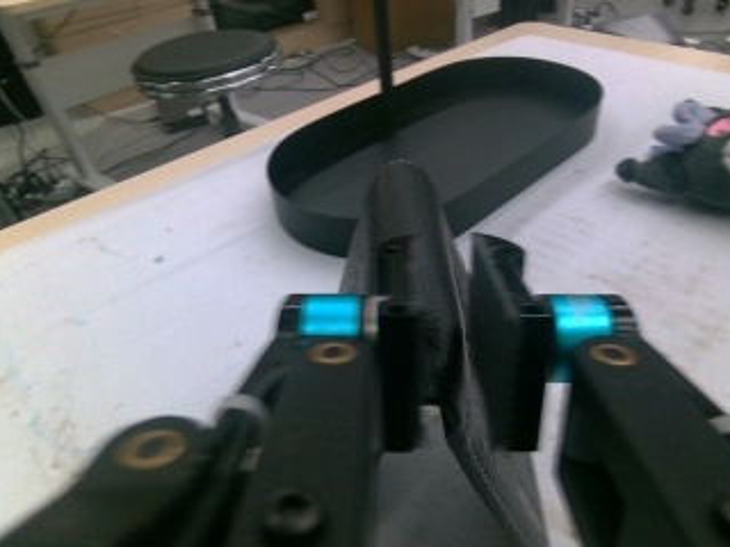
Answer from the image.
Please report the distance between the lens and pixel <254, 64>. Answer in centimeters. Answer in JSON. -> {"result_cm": 102}
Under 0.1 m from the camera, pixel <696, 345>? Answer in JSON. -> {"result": false}
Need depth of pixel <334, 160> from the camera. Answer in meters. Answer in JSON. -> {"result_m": 0.39}
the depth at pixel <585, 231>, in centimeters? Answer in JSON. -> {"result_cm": 29}
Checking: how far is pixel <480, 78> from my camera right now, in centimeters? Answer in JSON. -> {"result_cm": 46}
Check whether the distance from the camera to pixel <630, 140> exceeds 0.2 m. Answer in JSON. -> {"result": true}
